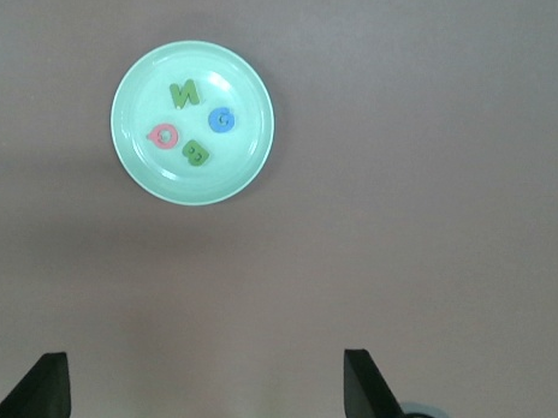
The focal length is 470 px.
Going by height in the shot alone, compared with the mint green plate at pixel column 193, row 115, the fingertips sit lower.
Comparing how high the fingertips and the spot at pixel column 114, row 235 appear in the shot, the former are lower.
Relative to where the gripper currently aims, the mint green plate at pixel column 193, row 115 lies 40 millimetres left and 102 millimetres up.
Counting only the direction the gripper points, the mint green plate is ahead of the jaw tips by 435 millimetres.
